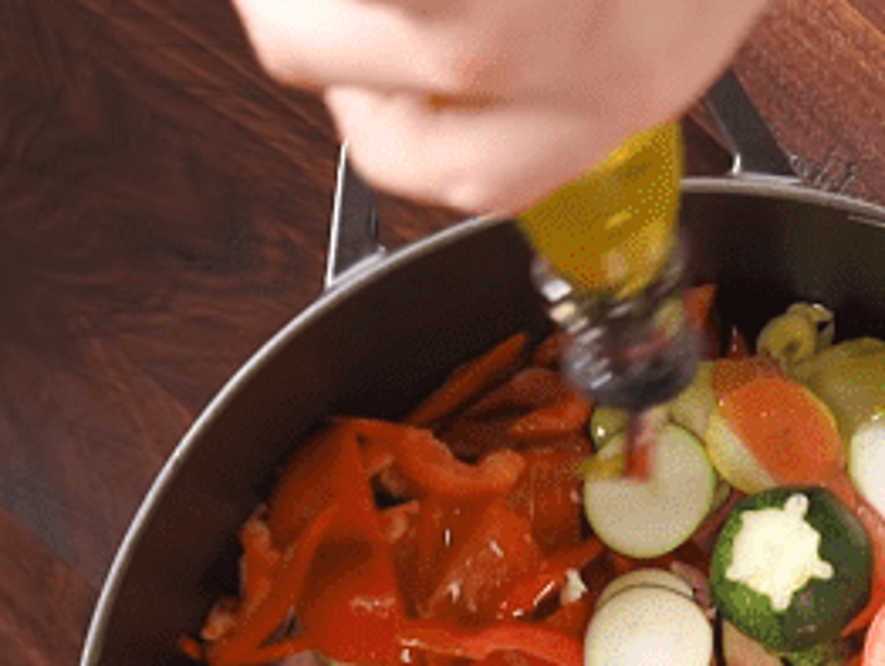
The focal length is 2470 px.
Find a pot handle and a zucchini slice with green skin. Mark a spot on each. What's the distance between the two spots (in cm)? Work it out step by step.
Pot handle: at (714, 106), depth ~ 57.1 cm
Zucchini slice with green skin: at (792, 569), depth ~ 58.2 cm
Gap in the image plane ~ 11.0 cm
Depth gap = 58.2 - 57.1 = 1.1 cm
Total distance = sqrt(gap in the image plane**2 + depth gap**2) = sqrt(11.0**2 + 1.1**2) = 11.1 cm
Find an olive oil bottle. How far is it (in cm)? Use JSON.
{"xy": [619, 278], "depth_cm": 45.0}
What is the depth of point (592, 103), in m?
0.327
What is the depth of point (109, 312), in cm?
65.0
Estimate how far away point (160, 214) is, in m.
0.647
